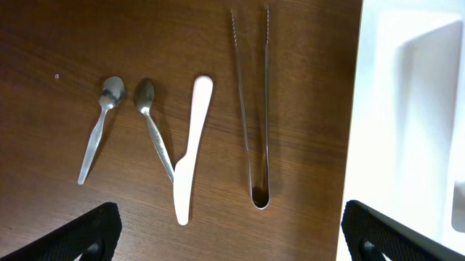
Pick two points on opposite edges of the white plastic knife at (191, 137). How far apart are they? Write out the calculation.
True size ~ 17.0 cm
Endpoints: (177, 217), (203, 75)
Size in pixels = sqrt((203 - 177)**2 + (217 - 75)**2) = 144 px
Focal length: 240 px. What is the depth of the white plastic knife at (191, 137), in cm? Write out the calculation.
Distance from the camera = focal length * true size / size in pixels = 240 * 17.0 / 144 = 28.3 cm
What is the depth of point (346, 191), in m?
0.22
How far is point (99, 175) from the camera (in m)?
0.28
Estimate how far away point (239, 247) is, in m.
0.27
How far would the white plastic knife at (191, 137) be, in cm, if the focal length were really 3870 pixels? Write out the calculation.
Distance from the camera = focal length * true size / size in pixels = 3870 * 17.0 / 144 = 456.9 cm
